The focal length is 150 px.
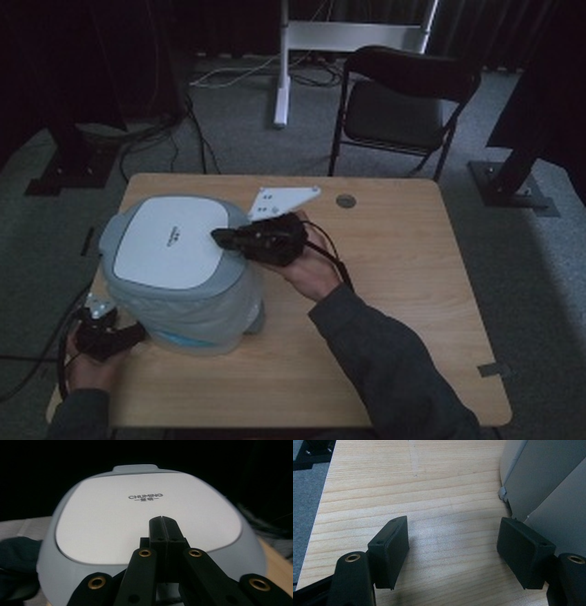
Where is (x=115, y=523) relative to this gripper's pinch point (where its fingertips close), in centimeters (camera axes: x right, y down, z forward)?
(-3.6, -0.6, 2.3)

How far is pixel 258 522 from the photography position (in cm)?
140.0

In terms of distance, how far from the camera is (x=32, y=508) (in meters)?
1.184

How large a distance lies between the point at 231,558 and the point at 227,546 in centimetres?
1.1

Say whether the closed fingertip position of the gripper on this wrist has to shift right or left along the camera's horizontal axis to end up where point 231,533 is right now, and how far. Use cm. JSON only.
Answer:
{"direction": "right", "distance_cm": 6.4}

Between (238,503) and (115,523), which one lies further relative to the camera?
(238,503)

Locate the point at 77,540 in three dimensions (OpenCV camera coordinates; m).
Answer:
(-0.056, 0.014, 0.121)

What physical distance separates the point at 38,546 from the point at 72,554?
11.61 inches

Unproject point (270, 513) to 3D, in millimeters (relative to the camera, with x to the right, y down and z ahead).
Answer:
(1079, -85, 1293)

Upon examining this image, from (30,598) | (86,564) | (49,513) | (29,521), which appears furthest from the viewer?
(29,521)

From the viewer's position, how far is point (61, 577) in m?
0.096

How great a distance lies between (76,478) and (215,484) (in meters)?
1.244

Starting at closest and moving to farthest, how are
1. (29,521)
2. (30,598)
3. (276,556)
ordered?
(30,598) < (276,556) < (29,521)

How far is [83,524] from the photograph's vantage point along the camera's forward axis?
13.5 cm

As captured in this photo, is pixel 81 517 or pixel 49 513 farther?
pixel 49 513

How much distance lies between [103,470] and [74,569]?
1.135m

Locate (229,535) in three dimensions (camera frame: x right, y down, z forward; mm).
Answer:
(69, 11, 125)

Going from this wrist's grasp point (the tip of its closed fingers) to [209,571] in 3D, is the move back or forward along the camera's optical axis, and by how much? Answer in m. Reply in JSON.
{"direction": "back", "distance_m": 0.052}

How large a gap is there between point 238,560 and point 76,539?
12.3 centimetres

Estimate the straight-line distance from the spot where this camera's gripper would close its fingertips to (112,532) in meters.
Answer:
0.041

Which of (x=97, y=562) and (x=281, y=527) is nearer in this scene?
(x=97, y=562)

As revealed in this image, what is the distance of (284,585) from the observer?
0.354 meters

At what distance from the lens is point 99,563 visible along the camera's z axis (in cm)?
10.4

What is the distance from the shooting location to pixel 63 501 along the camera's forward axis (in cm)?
16.2

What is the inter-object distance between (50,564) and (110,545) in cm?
4.2

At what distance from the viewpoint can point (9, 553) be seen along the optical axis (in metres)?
0.321

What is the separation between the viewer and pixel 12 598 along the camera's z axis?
31.7 centimetres
